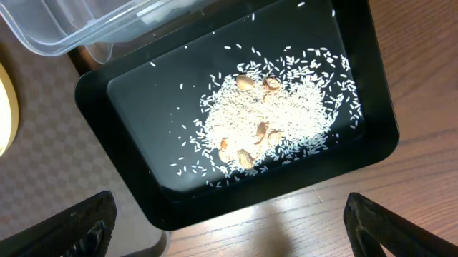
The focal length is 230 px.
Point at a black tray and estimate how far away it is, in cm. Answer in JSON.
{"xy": [126, 103], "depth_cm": 25.6}
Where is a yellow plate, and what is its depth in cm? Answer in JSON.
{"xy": [10, 123], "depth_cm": 25.8}
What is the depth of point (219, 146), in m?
0.265
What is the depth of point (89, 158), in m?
0.279
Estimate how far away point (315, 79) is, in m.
0.240
